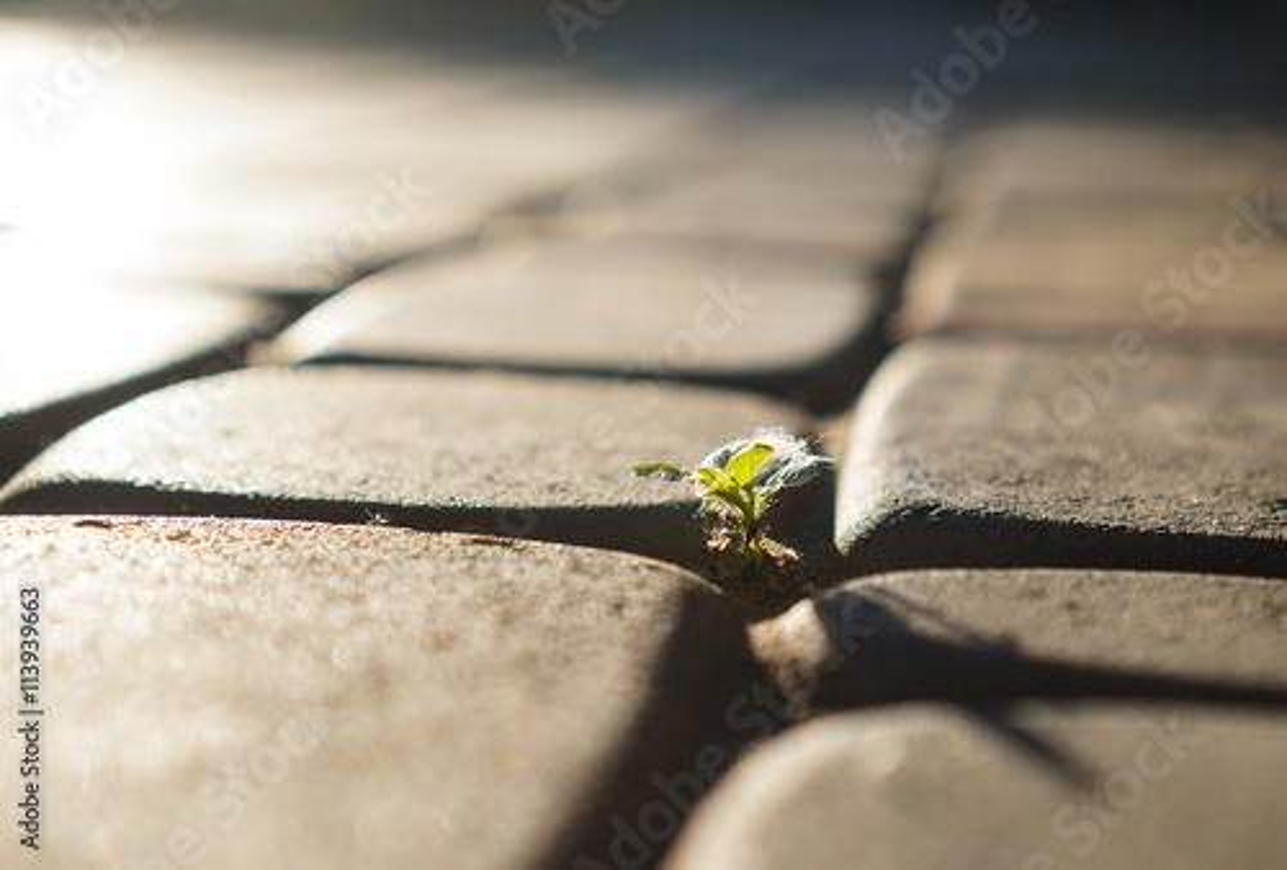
[INFO] the small green seedling at [745, 490] tip-to-tip length: 0.030 m
[INFO] the paving stone at [613, 315] depth: 0.404 m
